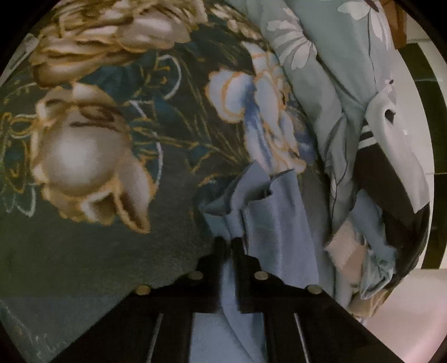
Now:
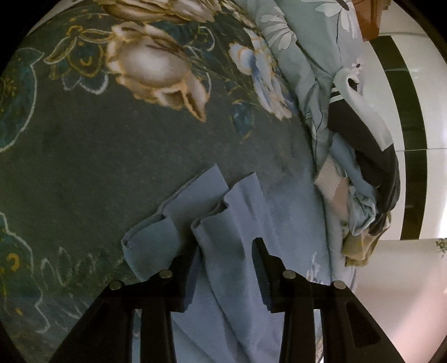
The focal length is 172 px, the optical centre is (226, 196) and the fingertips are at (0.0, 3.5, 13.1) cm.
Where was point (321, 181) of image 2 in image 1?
[334, 248]
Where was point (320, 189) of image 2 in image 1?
[330, 257]
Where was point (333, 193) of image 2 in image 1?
[345, 261]
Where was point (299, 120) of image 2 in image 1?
[316, 169]
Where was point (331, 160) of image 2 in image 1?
[350, 223]
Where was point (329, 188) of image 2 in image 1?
[342, 255]
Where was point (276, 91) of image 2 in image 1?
[284, 134]
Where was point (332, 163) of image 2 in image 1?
[351, 226]
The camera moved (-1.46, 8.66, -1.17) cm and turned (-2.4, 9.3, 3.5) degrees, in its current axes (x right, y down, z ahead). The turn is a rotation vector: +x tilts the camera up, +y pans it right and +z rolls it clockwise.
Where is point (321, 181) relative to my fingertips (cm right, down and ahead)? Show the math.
Same point in image 1: (334, 248)
Lens distortion: too large to triangulate
Depth: about 28.9 cm
Right of the camera: about 18.1 cm
Down from the camera: about -2.8 cm
Offset = (right, down, depth) - fingertips = (18.1, -2.8, 28.9) - (0.0, 3.5, 13.1) = (18.1, -6.3, 15.8) cm
Would the fingertips close on that exact spot? no
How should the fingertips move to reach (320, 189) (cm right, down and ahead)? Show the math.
Same point in image 1: (330, 257)
Lens distortion: too large to triangulate
Depth: about 29.7 cm
Right of the camera: about 18.1 cm
Down from the camera: about -1.3 cm
Offset = (right, down, depth) - fingertips = (18.1, -1.3, 29.7) - (0.0, 3.5, 13.1) = (18.1, -4.8, 16.6) cm
Would the fingertips close on that exact spot? no
